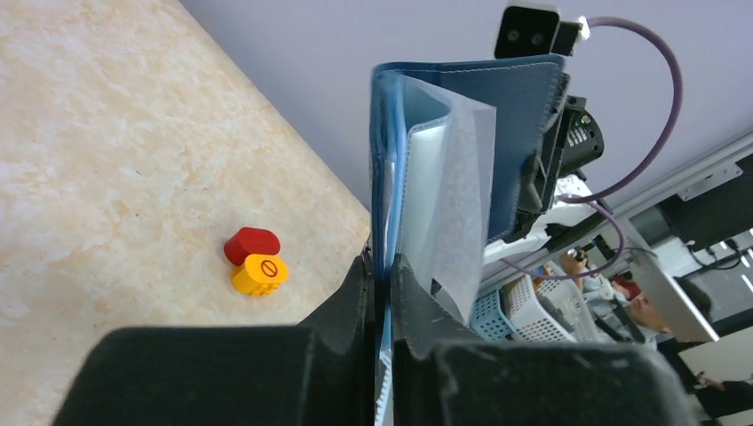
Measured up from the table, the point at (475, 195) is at thirty-three centimetres.
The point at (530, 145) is thirty-six centimetres above the table.
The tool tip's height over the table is twenty-nine centimetres.
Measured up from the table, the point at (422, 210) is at thirty-two centimetres.
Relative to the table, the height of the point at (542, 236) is twenty-eight centimetres.
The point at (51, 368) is zero centimetres above the table.
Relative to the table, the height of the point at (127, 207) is zero centimetres.
